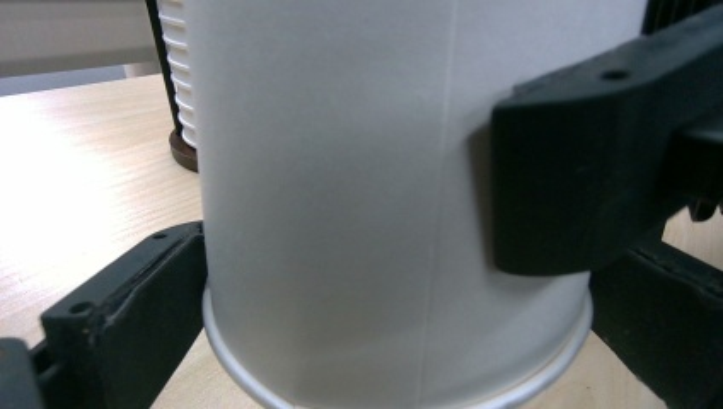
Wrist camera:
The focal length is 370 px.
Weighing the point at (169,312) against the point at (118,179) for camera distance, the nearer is the point at (169,312).
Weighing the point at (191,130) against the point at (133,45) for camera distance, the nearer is the point at (191,130).
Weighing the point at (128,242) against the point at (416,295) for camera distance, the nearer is the point at (416,295).
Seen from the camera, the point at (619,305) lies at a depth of 0.07 meters.
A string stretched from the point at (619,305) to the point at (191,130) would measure 0.29 meters.
